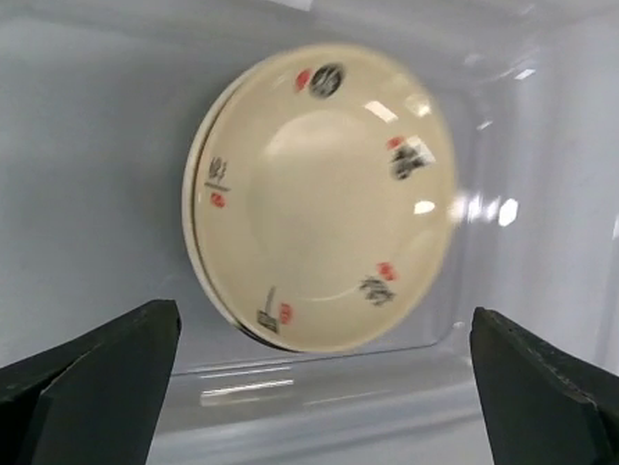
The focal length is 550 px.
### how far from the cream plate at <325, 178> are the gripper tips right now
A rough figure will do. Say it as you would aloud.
Fourteen centimetres

